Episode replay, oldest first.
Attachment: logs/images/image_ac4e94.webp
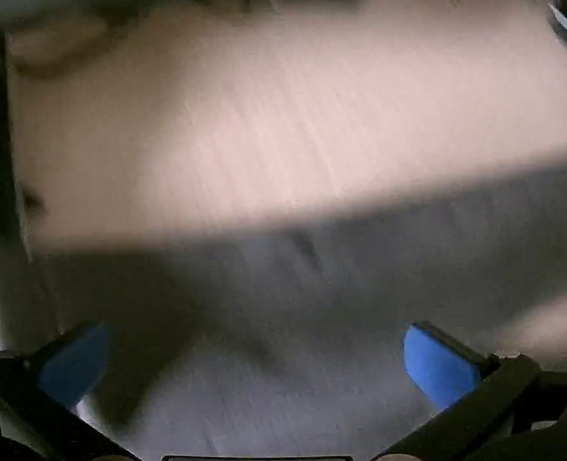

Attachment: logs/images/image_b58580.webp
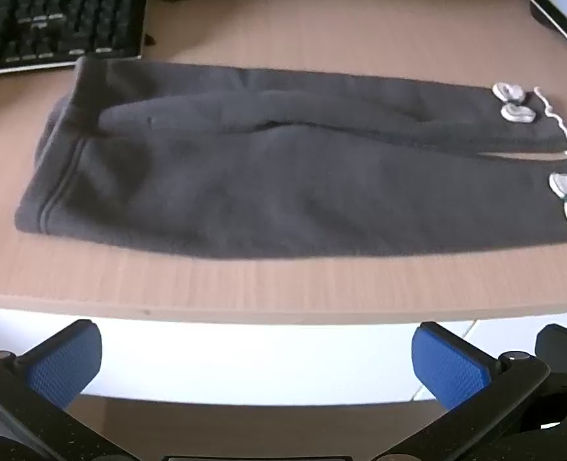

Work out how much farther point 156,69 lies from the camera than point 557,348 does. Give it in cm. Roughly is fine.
30cm
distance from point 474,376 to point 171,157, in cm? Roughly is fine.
29cm
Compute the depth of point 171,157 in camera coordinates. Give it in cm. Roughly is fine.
35cm
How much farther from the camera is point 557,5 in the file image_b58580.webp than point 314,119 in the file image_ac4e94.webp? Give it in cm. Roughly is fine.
25cm
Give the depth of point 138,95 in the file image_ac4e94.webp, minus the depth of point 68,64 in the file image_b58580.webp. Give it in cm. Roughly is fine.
-14cm
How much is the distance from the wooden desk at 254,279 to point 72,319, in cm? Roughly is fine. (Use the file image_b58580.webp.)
12cm
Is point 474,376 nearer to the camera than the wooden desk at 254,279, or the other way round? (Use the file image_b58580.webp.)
point 474,376
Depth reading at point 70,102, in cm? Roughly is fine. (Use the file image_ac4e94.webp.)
27cm
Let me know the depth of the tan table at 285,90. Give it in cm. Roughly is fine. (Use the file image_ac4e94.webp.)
31cm
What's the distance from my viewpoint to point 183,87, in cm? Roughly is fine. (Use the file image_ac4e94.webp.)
29cm
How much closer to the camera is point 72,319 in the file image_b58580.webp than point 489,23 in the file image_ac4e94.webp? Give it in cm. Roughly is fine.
14cm
